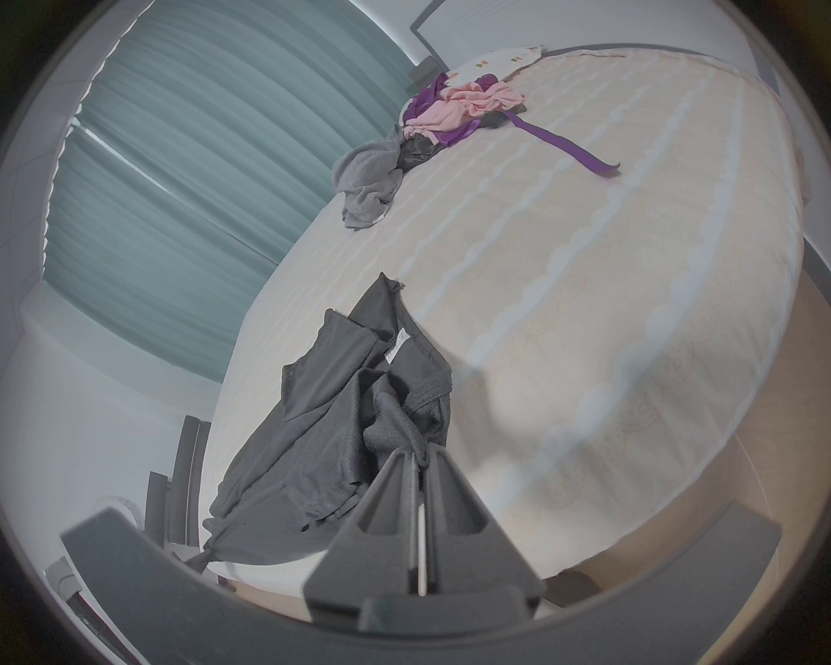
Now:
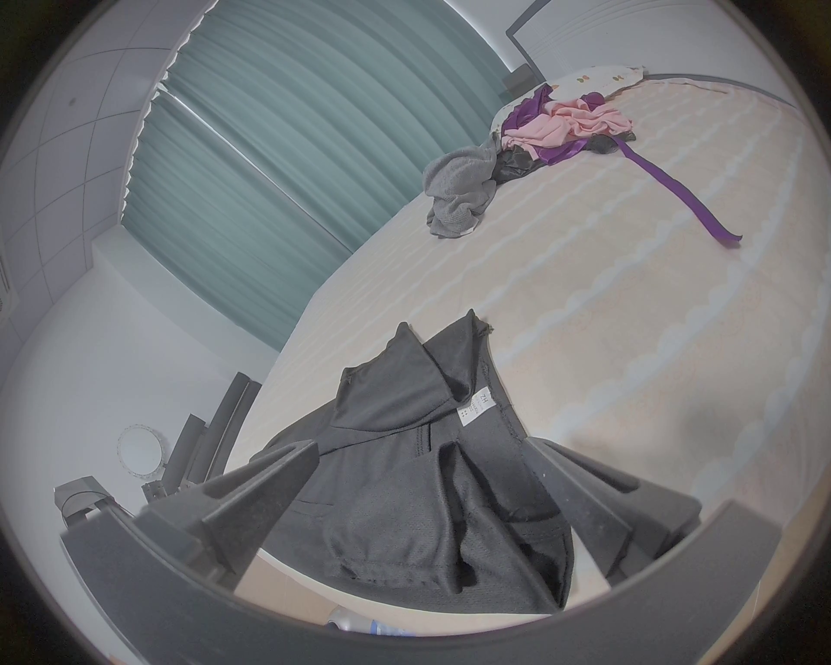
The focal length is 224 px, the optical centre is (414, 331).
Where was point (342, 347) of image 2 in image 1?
[279, 354]
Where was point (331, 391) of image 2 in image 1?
[276, 394]
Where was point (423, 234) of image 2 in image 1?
[340, 231]
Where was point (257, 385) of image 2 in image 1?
[208, 423]
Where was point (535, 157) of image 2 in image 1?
[435, 142]
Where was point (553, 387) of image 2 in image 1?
[463, 326]
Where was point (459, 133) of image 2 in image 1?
[370, 131]
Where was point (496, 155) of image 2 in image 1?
[399, 145]
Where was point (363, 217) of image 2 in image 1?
[283, 228]
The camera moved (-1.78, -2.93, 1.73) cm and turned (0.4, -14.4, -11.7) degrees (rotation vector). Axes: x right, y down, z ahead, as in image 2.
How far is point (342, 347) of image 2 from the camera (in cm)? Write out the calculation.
Same point in image 1: (279, 354)
Lens distortion: too large to triangulate
Depth by eye ≈ 45.8 cm
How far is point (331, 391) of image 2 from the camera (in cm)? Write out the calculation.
Same point in image 1: (276, 394)
Lens distortion: too large to triangulate
Depth by eye ≈ 36.7 cm
